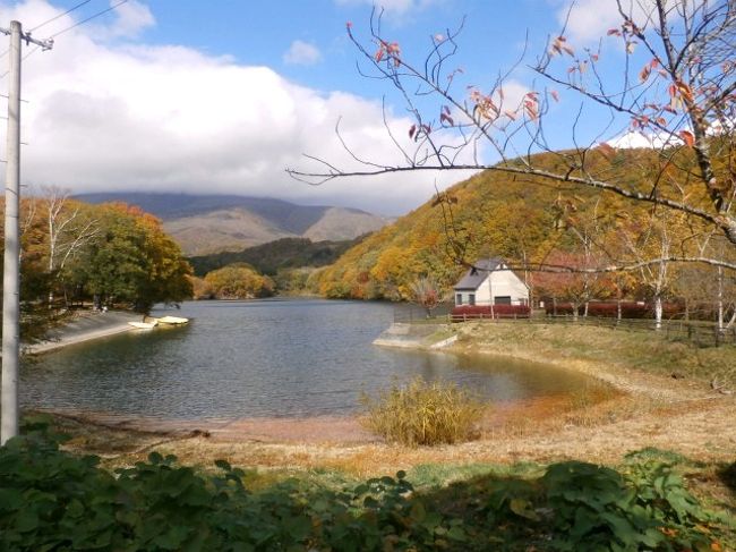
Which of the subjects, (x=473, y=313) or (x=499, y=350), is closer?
(x=499, y=350)

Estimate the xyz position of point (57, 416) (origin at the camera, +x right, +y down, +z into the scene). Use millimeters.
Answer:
(-9239, 4174, 17516)

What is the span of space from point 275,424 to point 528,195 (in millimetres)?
11755

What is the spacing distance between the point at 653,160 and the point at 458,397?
10018 mm

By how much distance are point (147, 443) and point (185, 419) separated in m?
5.75

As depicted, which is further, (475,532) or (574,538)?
(475,532)

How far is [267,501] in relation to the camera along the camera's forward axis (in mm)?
4266

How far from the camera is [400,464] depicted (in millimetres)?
9492

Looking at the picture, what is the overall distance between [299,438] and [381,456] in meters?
5.66

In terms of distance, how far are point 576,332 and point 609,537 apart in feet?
108

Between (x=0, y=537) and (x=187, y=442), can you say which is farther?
(x=187, y=442)

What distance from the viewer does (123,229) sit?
65.4 meters

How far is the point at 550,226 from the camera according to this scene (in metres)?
3.80

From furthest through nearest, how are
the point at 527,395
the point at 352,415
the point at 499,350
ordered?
the point at 499,350
the point at 527,395
the point at 352,415

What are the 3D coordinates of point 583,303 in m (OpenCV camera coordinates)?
(15.31, 1.93, 41.81)

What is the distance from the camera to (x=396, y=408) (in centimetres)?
1385

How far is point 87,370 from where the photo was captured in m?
30.2

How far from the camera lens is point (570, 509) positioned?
409 centimetres

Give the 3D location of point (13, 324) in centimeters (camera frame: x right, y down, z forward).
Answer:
(-529, 73, 878)

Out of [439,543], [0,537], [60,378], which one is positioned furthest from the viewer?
[60,378]

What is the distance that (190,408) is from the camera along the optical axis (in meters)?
21.2

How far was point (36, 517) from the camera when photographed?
3.51 m

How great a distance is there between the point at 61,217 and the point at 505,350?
45.1m
